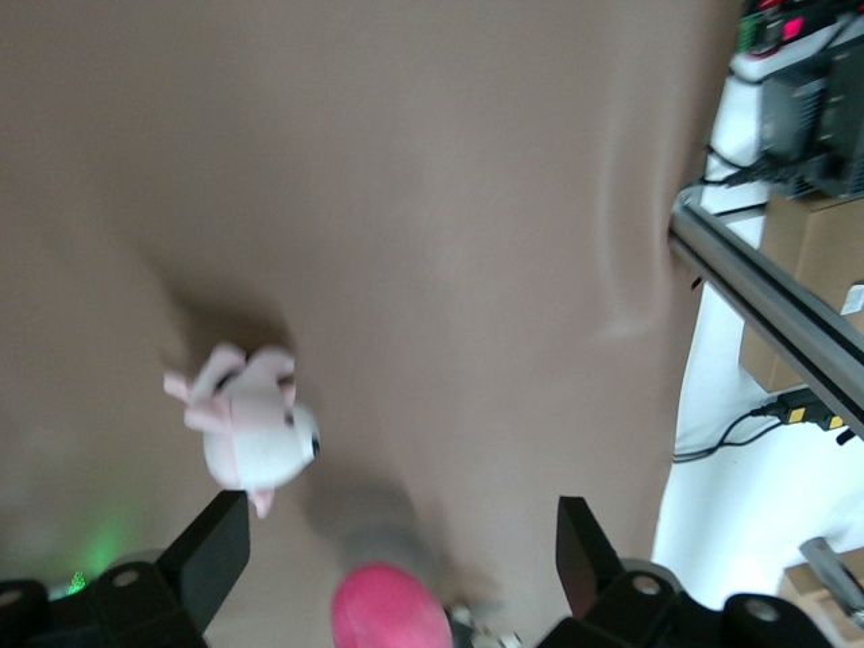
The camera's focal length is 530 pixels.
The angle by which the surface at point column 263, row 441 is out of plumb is 50 deg.
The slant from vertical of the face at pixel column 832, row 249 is 84 deg.
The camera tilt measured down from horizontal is 51 deg.
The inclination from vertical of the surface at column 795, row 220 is 9 deg.
